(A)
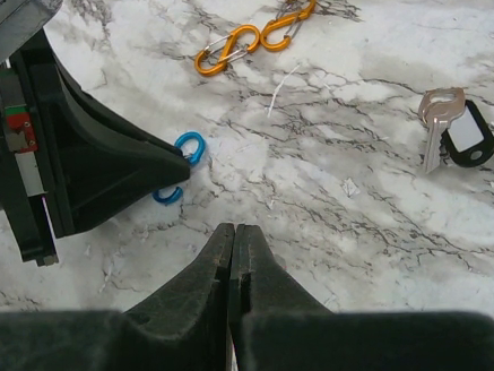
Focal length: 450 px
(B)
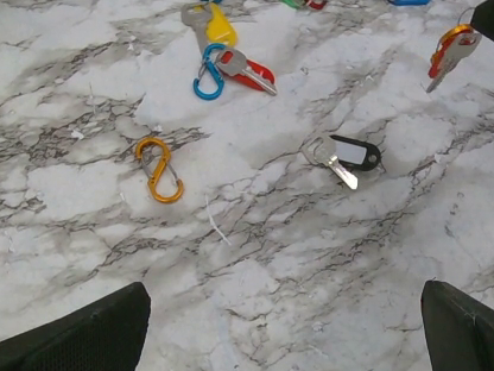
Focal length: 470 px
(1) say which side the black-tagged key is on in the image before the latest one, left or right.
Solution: right
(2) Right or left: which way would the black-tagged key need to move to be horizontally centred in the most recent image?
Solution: left
